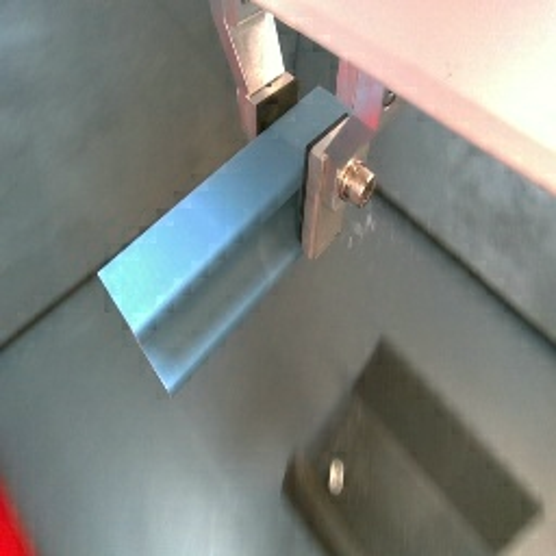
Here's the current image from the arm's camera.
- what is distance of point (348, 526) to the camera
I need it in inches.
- About 8.6 inches from the camera.
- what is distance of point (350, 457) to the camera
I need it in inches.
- About 9.4 inches from the camera.
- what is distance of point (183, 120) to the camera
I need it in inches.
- About 12.9 inches from the camera.
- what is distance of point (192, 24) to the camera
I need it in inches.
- About 12.7 inches from the camera.
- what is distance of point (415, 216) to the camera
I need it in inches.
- About 13.0 inches from the camera.
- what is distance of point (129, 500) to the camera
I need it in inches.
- About 9.0 inches from the camera.
